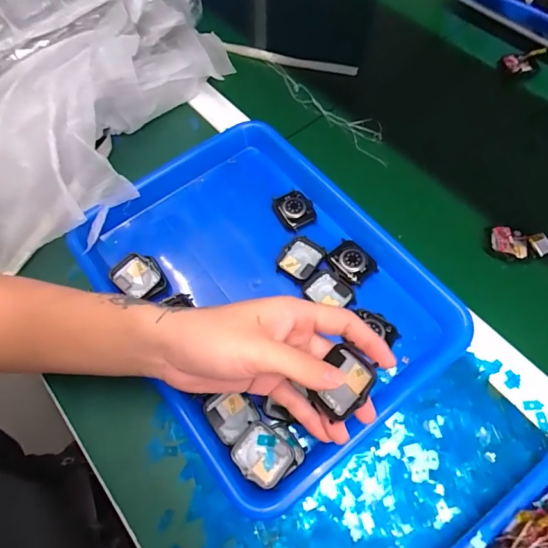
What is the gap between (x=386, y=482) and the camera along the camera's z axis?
319 mm

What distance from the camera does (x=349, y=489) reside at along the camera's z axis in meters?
0.318

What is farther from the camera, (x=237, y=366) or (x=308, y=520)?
(x=308, y=520)

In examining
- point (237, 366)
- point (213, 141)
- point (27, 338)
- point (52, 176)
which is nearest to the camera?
point (237, 366)

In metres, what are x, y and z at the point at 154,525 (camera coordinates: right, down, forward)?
(-0.093, 0.195, 0.318)

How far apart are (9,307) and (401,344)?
32.1 centimetres

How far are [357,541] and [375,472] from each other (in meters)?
0.050

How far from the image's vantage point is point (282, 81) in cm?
55.4

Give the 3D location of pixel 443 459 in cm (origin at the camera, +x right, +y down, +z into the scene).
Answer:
(13.6, 14.9, 32.8)

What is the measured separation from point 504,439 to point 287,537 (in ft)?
0.624

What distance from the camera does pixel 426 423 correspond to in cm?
33.8

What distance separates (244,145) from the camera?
47.2 centimetres

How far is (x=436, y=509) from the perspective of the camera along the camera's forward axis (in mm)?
312

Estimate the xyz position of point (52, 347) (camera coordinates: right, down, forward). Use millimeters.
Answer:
(-162, 54, 300)

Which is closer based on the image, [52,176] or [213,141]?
[52,176]

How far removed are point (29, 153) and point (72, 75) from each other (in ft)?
0.286

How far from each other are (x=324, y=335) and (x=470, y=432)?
161mm

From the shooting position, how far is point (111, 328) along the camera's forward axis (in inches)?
10.94

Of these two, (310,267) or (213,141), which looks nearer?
(310,267)

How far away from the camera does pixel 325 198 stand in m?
0.430

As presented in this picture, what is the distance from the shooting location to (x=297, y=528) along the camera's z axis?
0.310 meters

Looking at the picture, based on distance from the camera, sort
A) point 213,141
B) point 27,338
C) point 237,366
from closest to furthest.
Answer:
point 237,366 → point 27,338 → point 213,141

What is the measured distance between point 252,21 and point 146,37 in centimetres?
54.3
